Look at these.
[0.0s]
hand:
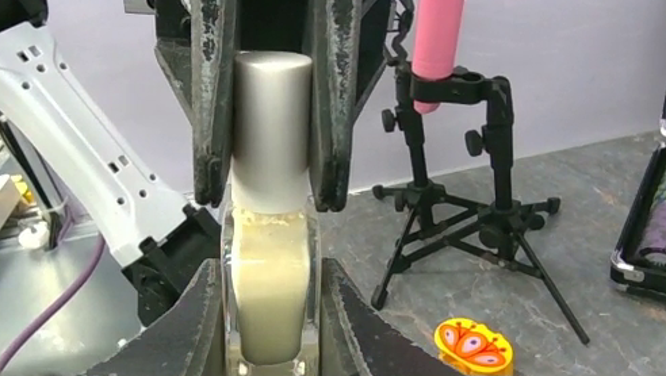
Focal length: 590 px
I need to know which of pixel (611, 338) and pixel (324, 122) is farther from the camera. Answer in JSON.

{"value": "pixel (611, 338)"}

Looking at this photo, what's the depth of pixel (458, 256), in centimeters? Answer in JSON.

{"value_cm": 59.9}

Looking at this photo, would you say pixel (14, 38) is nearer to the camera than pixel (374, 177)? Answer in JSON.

{"value": true}

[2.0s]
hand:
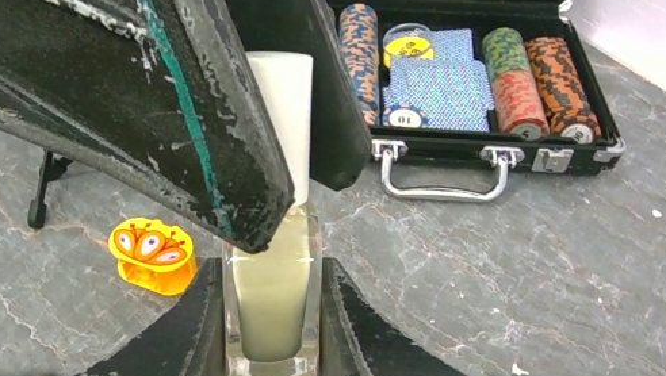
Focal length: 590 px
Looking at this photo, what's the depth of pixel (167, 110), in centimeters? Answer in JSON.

{"value_cm": 9.0}

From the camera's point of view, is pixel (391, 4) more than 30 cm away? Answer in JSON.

{"value": true}

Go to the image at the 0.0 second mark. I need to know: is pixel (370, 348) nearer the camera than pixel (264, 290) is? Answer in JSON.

{"value": true}

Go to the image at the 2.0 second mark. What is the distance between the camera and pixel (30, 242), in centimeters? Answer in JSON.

{"value_cm": 44.3}

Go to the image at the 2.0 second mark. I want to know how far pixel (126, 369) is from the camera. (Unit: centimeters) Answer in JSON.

{"value_cm": 7.8}

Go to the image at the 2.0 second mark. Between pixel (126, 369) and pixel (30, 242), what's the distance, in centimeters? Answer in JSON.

{"value_cm": 42.2}

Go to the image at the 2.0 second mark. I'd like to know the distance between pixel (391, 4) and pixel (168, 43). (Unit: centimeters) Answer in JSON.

{"value_cm": 58.3}

